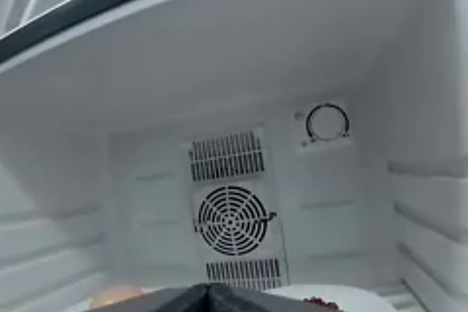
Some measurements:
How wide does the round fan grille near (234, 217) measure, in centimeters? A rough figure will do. 8
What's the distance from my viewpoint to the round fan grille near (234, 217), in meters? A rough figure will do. 0.33
